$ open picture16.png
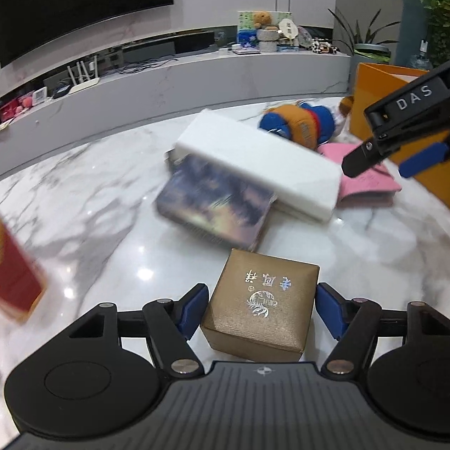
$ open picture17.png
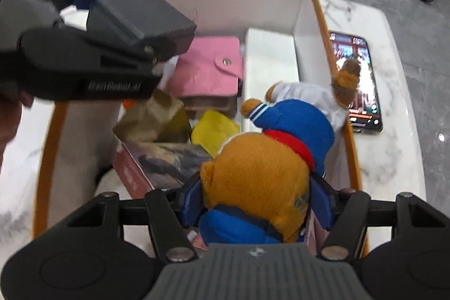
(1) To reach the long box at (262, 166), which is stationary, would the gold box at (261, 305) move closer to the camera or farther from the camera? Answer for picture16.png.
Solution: farther
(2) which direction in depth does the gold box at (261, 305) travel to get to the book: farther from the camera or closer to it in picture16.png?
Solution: farther
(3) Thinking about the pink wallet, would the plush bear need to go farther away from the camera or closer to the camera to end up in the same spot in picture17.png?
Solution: farther
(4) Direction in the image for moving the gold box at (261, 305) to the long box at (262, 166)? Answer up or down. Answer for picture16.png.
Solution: up
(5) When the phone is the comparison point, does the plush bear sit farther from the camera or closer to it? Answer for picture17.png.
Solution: closer
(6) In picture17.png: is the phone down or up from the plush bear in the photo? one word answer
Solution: up
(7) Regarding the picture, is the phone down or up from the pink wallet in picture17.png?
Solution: down
